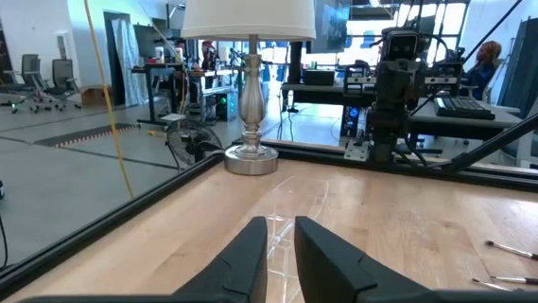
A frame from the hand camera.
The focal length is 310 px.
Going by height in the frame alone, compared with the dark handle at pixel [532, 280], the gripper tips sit higher.
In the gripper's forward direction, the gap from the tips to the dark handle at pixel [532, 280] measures 198 mm.
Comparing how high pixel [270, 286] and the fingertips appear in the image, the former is lower.
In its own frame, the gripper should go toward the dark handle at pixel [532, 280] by 324 mm right and 184 mm down.
